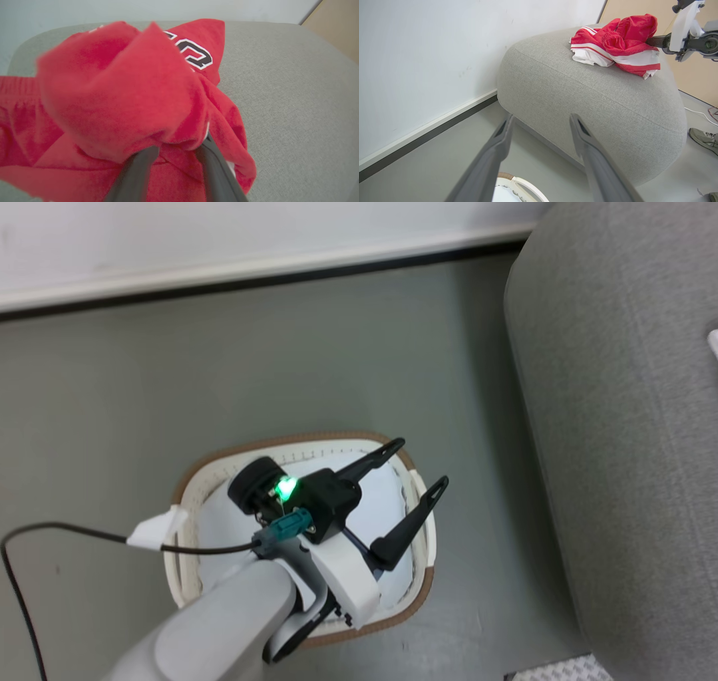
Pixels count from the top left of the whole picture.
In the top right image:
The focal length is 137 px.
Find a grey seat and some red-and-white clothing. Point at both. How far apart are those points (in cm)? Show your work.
Grey seat: pixel (597, 93), depth: about 32.7 cm
Red-and-white clothing: pixel (617, 42), depth: about 32.6 cm
Difference in the image plane: about 13.3 cm
Depth difference = 32.7 - 32.6 = 0.1 cm
Total distance = sqrt(difference in the image plane^2 + depth difference^2) = sqrt(13.3^2 + 0.1^2) = 13.3 cm
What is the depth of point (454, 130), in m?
0.53
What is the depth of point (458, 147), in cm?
48.8
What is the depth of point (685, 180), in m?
0.56
